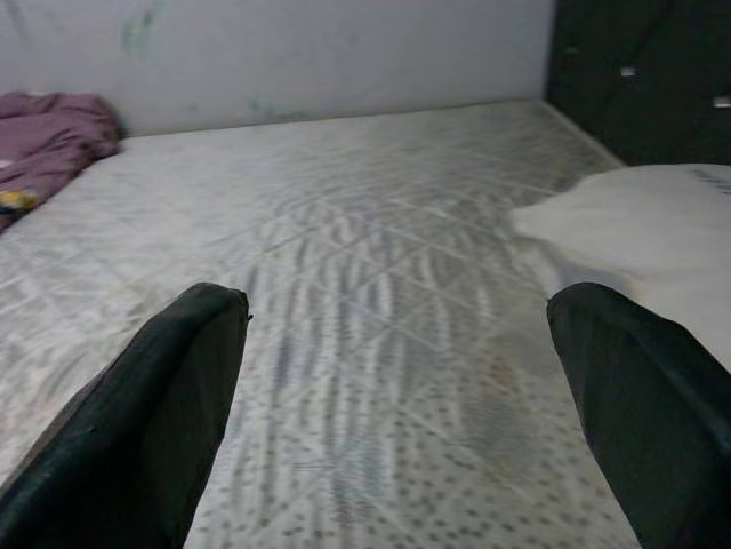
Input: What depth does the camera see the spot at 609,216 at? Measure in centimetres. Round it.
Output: The camera is 52 centimetres from the spot at 609,216.
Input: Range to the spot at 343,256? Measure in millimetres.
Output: Roughly 745 millimetres.
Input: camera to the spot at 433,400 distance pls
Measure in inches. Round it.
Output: 20 inches or so.
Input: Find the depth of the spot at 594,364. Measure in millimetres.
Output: Around 87 millimetres.
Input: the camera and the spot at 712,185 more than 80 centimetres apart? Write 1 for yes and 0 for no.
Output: 0
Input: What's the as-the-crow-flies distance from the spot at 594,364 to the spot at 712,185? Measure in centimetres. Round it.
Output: Looks like 54 centimetres.
